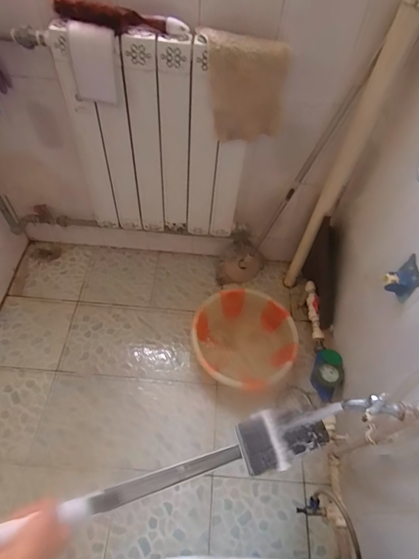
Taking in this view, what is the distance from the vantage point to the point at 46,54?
3.080 feet

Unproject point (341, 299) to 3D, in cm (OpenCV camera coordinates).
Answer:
(45.8, 6.9, 124.2)

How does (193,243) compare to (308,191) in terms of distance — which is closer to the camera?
(308,191)

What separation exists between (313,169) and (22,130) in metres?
0.98

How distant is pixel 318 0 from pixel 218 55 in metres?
0.29

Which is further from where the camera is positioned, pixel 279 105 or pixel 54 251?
pixel 54 251

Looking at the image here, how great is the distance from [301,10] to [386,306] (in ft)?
2.58

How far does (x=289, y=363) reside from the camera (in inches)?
51.75

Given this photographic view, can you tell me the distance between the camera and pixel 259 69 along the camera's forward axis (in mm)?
880

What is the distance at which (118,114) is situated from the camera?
1.02 metres

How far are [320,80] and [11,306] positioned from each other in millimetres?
1400

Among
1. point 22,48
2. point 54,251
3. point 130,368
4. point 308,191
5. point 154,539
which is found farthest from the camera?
point 54,251

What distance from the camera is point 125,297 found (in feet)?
5.02

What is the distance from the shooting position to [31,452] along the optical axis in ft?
3.85

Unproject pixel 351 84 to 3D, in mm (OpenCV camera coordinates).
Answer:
(387, -530, 976)

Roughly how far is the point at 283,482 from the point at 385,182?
999 millimetres

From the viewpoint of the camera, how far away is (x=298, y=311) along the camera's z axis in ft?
5.06

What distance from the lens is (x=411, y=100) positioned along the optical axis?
952 millimetres

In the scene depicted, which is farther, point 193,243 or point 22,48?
point 193,243

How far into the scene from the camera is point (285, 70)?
89.3 cm

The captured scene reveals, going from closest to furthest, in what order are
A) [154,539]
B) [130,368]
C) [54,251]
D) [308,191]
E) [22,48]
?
[22,48] → [154,539] → [308,191] → [130,368] → [54,251]

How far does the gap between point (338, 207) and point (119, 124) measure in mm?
796

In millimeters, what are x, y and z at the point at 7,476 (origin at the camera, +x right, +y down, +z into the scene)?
(-626, 609, 1111)
